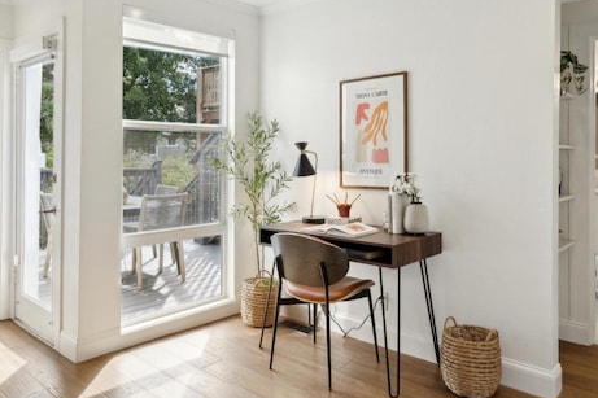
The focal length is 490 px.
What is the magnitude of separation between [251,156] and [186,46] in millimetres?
959

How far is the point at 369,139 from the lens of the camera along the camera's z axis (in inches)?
131

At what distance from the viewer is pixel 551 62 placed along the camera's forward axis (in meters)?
2.48

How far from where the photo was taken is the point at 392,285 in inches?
129

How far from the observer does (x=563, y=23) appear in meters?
3.36

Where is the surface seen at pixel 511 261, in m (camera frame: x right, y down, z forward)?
(1.19, 0.35, 2.68)

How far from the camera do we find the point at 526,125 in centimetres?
258

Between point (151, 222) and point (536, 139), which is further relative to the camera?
point (151, 222)

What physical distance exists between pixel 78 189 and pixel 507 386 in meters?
2.79

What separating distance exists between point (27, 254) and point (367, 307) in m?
2.58

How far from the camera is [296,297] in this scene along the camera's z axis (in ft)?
9.40

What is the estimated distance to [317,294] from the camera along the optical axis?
2791 mm

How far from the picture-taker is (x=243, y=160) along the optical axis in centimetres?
395

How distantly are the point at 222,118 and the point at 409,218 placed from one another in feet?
5.91

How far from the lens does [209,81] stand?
3.86m

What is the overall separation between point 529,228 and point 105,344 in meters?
2.69

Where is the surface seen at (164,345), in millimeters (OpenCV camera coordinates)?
(-905, 987, 3412)

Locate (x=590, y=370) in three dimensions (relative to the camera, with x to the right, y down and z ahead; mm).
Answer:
(1775, 1041, 2907)

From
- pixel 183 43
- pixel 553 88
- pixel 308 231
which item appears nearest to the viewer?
pixel 553 88

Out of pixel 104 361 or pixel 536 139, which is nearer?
pixel 536 139

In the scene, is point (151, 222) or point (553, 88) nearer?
point (553, 88)

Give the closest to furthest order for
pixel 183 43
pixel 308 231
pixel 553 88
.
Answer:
pixel 553 88 < pixel 308 231 < pixel 183 43

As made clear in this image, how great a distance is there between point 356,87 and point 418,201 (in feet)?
3.19
